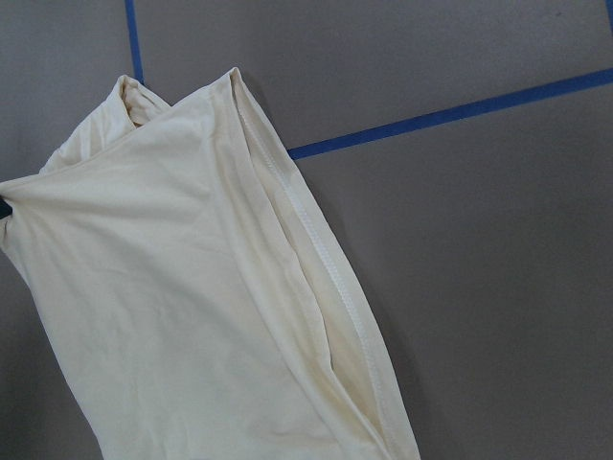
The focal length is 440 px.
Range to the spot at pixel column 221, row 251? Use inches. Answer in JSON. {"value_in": 15}
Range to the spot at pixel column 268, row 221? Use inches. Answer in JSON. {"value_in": 15}
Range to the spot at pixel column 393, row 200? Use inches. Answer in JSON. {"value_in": 14}
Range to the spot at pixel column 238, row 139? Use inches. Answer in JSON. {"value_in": 15}
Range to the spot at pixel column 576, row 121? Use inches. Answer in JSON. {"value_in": 12}
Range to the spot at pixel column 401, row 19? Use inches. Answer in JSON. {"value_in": 14}
